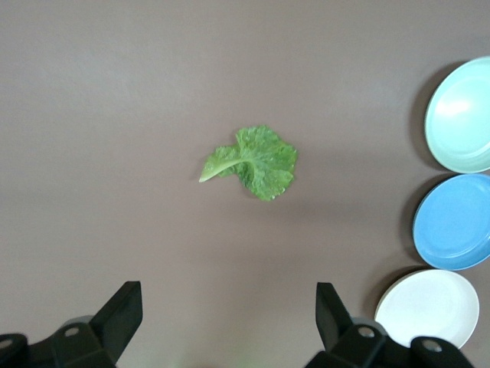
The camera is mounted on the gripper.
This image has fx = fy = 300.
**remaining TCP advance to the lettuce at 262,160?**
35.6 centimetres

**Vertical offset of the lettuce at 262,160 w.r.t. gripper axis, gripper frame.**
up by 7.7 centimetres

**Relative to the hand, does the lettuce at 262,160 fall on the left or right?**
right

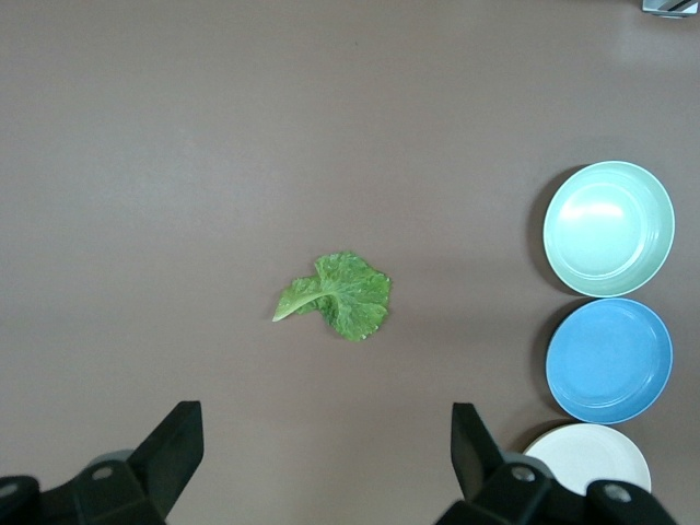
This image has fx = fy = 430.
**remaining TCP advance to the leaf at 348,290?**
44.7 centimetres

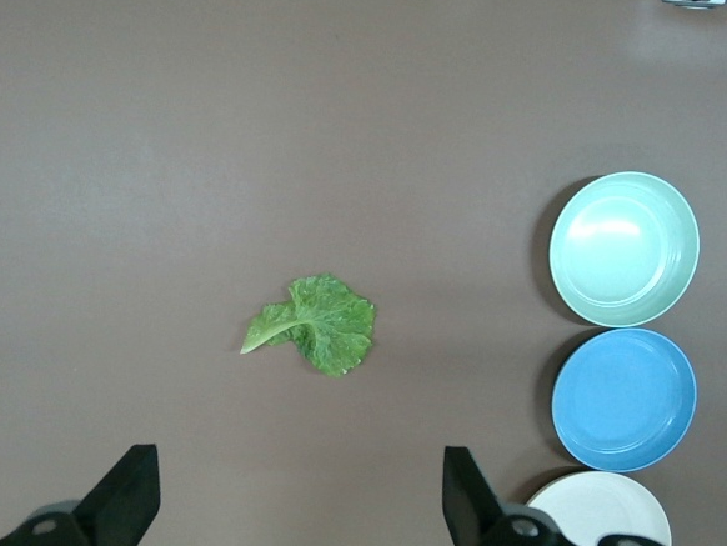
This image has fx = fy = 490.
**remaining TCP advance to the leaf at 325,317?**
44.7 centimetres

